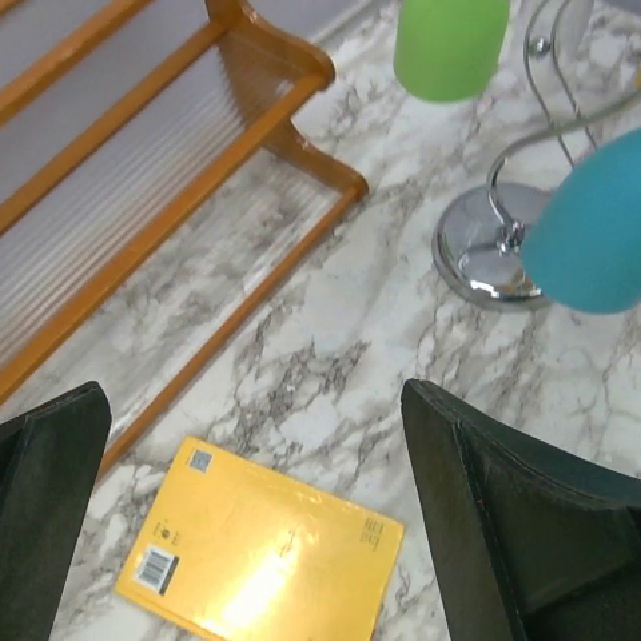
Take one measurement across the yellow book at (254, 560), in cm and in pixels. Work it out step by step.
True size ≈ 21.3 cm
Edges: (148, 517), (376, 611)
Size in the image = √((376 - 148)² + (611 - 517)²) = 247 px
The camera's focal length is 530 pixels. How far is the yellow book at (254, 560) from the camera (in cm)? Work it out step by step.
Depth = focal length × true size / size in the image = 530 × 21.3 / 247 = 45.7 cm
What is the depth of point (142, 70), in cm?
50.4
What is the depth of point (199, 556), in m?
0.455
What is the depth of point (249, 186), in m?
0.623
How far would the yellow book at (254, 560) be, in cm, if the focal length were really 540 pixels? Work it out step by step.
Depth = focal length × true size / size in the image = 540 × 21.3 / 247 = 46.6 cm
